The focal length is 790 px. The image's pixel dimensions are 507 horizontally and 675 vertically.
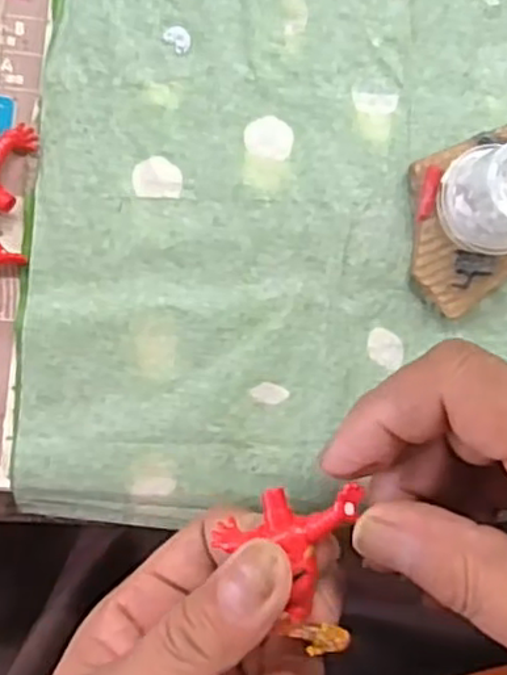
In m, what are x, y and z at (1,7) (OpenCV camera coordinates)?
(-0.090, -0.119, 0.285)

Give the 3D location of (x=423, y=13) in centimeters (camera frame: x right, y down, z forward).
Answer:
(6.4, -12.2, 28.5)

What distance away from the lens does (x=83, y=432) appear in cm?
28.3

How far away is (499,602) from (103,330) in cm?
15.7

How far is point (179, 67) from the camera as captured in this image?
11.19 inches

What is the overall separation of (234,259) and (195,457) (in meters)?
0.071

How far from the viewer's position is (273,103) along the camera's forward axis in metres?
0.285

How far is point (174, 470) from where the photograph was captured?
0.930 ft

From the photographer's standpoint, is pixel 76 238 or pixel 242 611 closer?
pixel 242 611

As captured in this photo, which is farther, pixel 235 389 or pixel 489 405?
pixel 235 389

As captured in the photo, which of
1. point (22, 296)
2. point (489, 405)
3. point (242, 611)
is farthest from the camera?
point (22, 296)

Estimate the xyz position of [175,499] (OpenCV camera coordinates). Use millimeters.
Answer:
(-27, 56, 286)

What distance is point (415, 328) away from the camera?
0.285 m

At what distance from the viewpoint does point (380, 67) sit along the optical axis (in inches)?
11.21

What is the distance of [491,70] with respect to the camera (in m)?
0.285

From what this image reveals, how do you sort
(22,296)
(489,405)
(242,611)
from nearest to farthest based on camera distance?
(489,405) < (242,611) < (22,296)

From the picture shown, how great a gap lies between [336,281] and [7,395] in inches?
4.80

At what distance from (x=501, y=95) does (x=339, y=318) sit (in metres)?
0.105

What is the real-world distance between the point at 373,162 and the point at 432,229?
1.34 inches

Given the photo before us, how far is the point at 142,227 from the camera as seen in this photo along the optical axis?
11.15 inches

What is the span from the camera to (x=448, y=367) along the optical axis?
20.7 centimetres

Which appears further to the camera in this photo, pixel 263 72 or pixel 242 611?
pixel 263 72

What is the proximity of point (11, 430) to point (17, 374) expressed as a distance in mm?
19
